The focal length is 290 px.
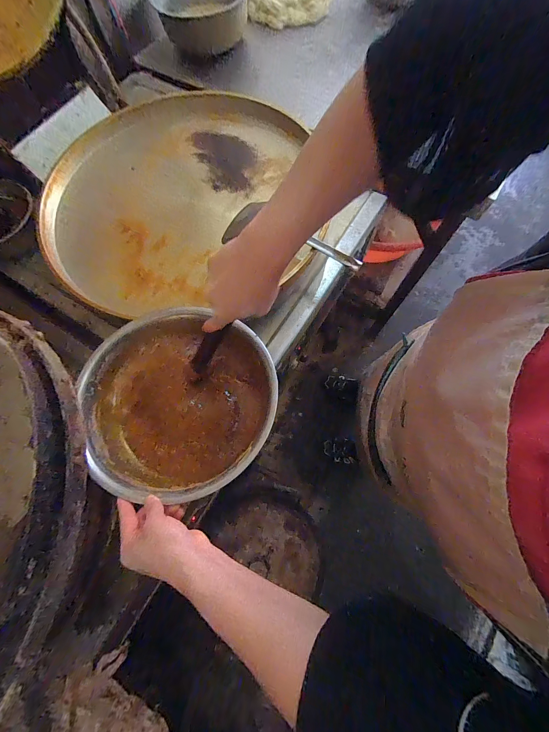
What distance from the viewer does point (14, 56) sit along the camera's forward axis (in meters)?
0.541

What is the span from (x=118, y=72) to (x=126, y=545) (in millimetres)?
1075

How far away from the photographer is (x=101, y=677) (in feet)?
1.097

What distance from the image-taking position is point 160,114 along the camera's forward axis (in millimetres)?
638

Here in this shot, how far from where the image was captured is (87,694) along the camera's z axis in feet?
1.026

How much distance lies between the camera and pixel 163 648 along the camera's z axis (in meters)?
0.399

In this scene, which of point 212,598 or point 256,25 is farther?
point 256,25

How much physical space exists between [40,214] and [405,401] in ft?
2.338

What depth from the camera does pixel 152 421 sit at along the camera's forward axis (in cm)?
44.5

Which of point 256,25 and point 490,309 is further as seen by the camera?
point 256,25

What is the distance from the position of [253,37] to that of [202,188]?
2.022 feet

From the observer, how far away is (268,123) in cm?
62.1

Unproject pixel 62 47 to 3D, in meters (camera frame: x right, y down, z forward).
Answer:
(-0.441, -0.663, 0.594)

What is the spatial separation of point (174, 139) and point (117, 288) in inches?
15.49

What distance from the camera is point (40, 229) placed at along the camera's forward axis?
0.540m

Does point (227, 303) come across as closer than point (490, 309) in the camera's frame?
No

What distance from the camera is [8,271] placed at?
1.943 ft

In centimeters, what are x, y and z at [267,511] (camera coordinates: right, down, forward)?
(-1.5, 31.8, 62.4)

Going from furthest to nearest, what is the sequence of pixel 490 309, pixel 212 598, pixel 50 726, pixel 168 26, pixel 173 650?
pixel 168 26 > pixel 173 650 > pixel 50 726 > pixel 212 598 > pixel 490 309

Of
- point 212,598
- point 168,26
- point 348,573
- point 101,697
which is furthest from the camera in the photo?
point 168,26

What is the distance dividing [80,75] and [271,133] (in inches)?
17.55

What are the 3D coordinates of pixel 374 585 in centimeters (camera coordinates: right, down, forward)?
(19.2, 42.0, 54.6)

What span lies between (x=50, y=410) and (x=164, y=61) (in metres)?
0.928
